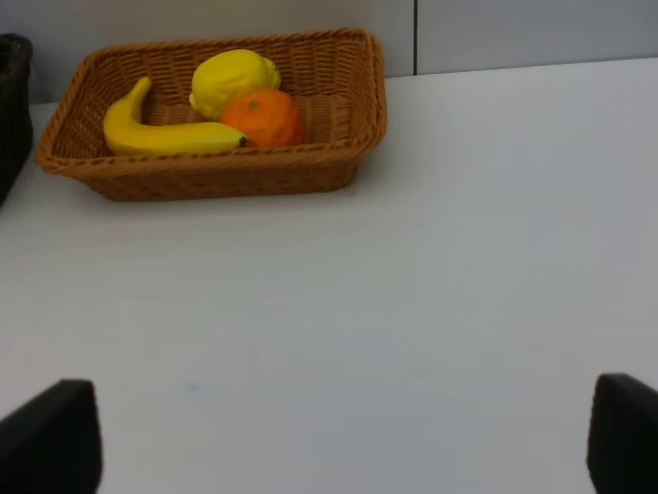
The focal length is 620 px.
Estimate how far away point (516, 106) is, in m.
0.62
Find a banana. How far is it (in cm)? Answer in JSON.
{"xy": [166, 137], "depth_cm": 54.0}
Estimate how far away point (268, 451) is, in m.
0.40
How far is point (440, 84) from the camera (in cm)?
65.9
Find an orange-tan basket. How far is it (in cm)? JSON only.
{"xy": [227, 175], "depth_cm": 52.9}
